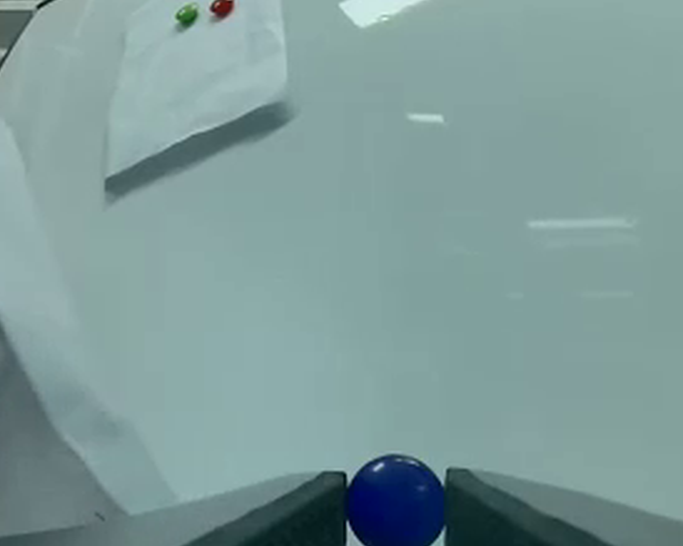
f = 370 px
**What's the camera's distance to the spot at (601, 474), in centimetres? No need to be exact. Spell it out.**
seventeen centimetres

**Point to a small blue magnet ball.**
(397, 504)

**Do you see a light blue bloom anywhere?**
no

